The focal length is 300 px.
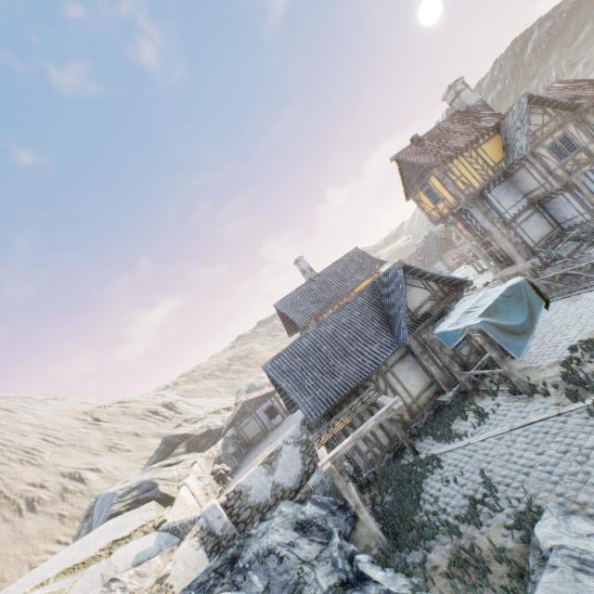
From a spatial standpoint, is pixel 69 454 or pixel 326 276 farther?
pixel 69 454

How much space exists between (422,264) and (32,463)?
76.0 m

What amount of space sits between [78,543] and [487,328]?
26.8m

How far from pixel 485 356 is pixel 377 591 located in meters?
10.6

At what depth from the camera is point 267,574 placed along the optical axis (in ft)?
28.4

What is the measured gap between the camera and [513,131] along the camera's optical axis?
1991 centimetres

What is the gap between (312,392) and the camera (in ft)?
42.4

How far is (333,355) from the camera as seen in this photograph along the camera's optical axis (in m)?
14.2

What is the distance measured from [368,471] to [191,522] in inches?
322

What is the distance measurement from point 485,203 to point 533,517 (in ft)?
66.9

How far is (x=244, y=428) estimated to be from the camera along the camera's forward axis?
3316 centimetres

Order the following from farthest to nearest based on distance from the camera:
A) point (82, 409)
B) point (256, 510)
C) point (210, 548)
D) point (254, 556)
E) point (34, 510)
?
point (82, 409) → point (34, 510) → point (256, 510) → point (210, 548) → point (254, 556)

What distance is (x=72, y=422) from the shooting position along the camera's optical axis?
6662 cm

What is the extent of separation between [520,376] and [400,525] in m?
6.45

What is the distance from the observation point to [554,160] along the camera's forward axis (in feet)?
62.1

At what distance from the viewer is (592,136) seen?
62.5 feet

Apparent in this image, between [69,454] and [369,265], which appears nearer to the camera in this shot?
[369,265]

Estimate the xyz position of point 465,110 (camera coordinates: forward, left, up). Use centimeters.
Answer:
(2338, -1326, 1465)

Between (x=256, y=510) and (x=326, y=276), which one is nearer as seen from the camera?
(x=256, y=510)

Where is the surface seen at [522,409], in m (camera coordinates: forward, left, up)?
(9.98, -7.57, -3.79)

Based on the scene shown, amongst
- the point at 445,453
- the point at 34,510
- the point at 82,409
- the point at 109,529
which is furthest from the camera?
the point at 82,409

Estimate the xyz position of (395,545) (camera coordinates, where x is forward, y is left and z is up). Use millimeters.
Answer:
(8469, -2819, -7079)

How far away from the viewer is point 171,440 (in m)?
41.7
